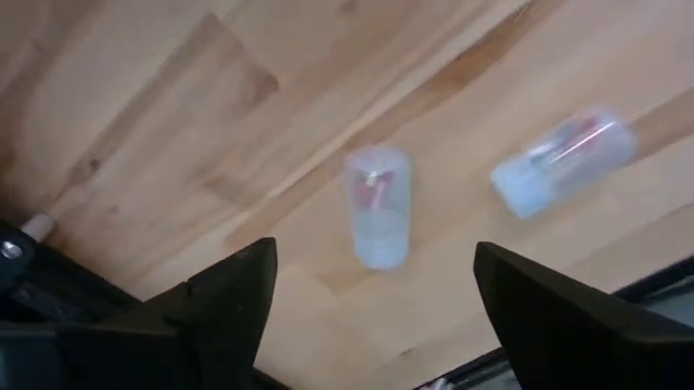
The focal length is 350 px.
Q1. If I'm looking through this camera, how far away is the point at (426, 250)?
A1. Approximately 238 millimeters.

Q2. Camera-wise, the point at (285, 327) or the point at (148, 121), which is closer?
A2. The point at (148, 121) is closer to the camera.

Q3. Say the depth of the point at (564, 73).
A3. 179 millimeters from the camera.

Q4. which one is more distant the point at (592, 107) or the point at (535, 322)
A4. The point at (592, 107) is further.

